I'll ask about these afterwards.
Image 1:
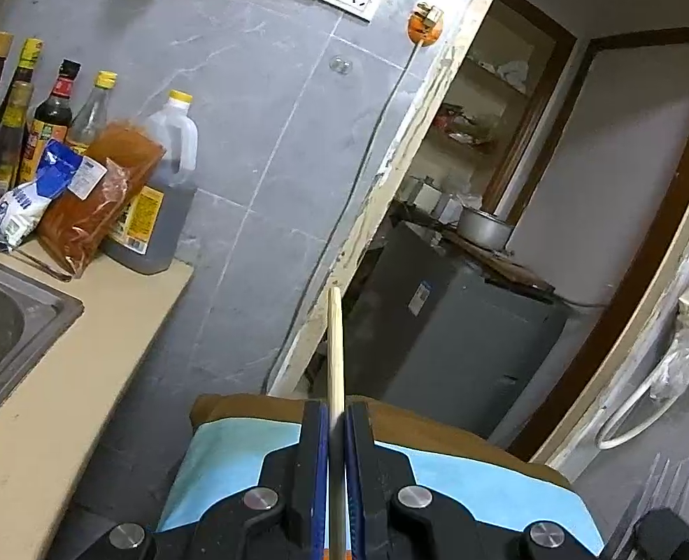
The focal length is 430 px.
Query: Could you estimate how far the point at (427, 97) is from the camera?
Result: 25 inches.
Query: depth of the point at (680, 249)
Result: 31 inches.
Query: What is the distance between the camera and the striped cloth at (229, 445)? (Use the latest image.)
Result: 14 inches.
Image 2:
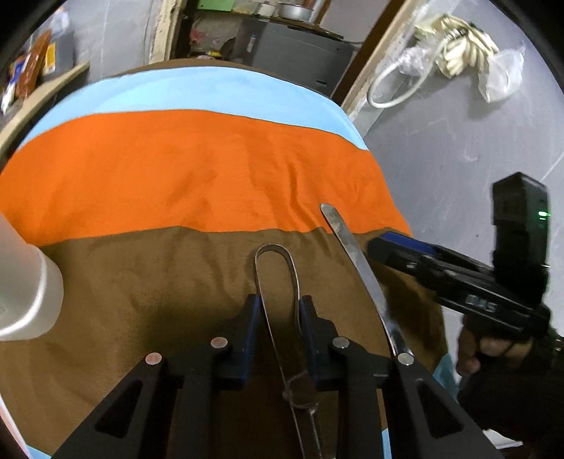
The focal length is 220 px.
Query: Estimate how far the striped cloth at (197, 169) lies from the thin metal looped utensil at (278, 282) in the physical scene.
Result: 4 inches.
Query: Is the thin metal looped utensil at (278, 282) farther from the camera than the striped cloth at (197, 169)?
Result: No.
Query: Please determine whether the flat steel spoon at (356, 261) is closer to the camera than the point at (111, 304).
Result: No.
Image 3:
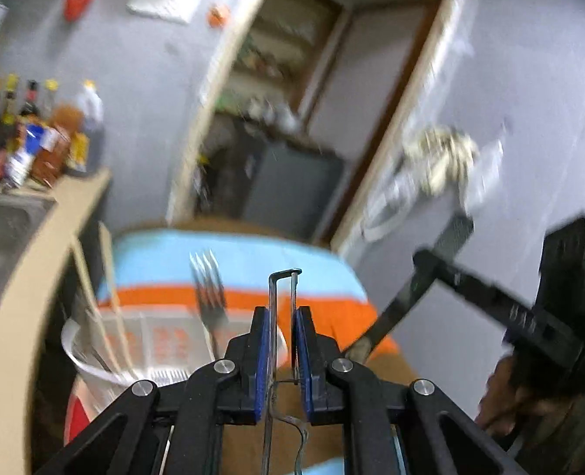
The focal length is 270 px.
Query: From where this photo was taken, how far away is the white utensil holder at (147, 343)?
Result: 8 inches.
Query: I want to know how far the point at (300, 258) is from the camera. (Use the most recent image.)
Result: 24 inches.
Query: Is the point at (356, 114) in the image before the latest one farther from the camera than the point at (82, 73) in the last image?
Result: Yes.
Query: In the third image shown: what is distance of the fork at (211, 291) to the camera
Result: 8 inches.
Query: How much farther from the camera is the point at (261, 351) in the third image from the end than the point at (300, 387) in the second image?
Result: 25 inches.
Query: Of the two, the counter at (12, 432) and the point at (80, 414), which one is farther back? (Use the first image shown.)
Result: The point at (80, 414).
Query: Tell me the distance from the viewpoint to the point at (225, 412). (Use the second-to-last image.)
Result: 3 inches.
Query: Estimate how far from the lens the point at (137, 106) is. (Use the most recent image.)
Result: 23 inches.
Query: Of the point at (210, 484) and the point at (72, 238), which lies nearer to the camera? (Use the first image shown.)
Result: The point at (210, 484).
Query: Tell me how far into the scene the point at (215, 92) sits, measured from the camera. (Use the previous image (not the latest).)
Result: 9 inches.
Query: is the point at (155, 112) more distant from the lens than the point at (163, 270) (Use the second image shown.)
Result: Yes.
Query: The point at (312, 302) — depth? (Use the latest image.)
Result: 20 inches.
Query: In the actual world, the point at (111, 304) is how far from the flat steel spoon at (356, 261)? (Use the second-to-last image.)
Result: 7 inches.
